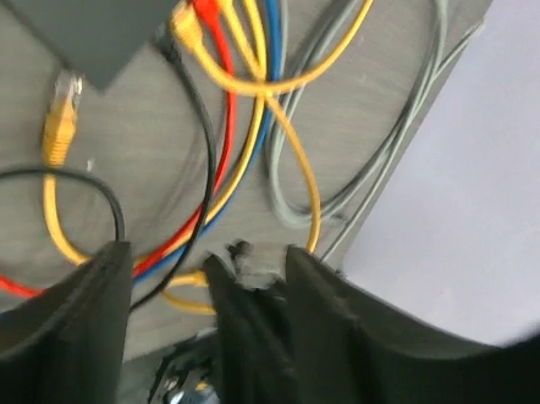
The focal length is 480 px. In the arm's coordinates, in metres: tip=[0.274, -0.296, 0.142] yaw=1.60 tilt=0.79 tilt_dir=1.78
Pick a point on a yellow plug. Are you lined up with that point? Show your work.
Yellow plug: pixel (61, 117)
Where the gripper would land if it went straight down: (13, 98)
Gap right in the picture ≈ 0.015 m
Gap up in the picture ≈ -0.011 m
Picture right, in the arm's axes = (cos(yaw), sin(yaw)) = (cos(1.60), sin(1.60)) = (-0.029, 1.000)
Picture up, in the arm's axes = (-sin(yaw), cos(yaw)) = (-1.000, -0.029)
Move = gap right × picture right + gap up × picture up = 0.015 × (-0.029, 1.000) + (-0.011) × (-1.000, -0.029) = (0.011, 0.015) m
Target = tip + move = (0.274, -0.296) + (0.011, 0.015) = (0.285, -0.281) m
Distance to move = √(0.011² + 0.015²) = 0.019 m
Lined up (within 0.02 m)? 0.019 < 0.02, so yes
